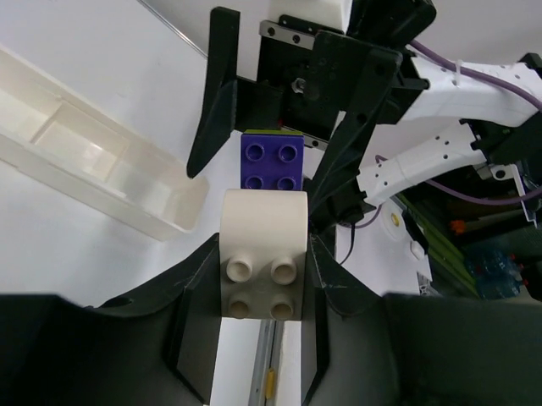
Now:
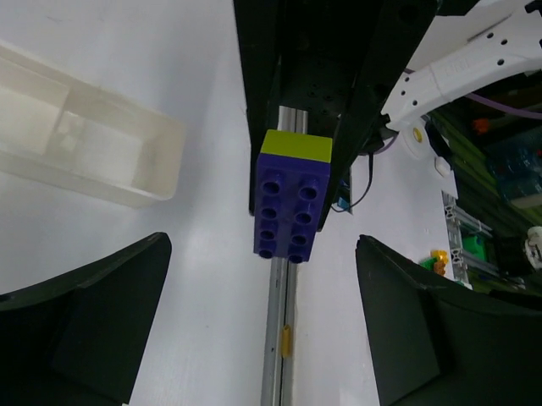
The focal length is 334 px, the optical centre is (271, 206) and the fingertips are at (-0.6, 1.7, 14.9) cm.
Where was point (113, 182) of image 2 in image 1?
[152, 213]
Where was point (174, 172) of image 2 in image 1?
[198, 212]
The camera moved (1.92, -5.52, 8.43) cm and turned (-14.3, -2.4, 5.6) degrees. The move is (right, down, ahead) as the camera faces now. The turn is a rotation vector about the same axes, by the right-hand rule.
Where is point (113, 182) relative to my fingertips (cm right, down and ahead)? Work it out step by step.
Same point in image 1: (152, 213)
Lens distortion: small
Corrected for the turn = (152, 213) rotated by (14.3, 2.4, -5.6) degrees = (162, 140)
Shift in x = 162 - 113 = 49 px
Pixels from centre = 162 - 271 = -109 px
Depth = (focal length · move right - pixels from centre · move ahead) / shift = (334 · 1.92 - (-109) · 8.43) / 49 = (641.28 - (-918.87)) / 49 = 1560.15 / 49 = 31.8 cm
Right of the camera = (x - centre x) · depth / focal length = (113 - 271) · 31.8 / 334 = -15.0 cm
Down from the camera = (y - centre y) · depth / focal length = (182 - 206) · 31.8 / 334 = -2.3 cm
From the fingertips = (right, down, depth) - fingertips = (-15.0, -2.3, 31.8) - (-0.6, 1.7, 14.9) = (-14.4, -4.0, 16.9) cm
Between the fingers? no
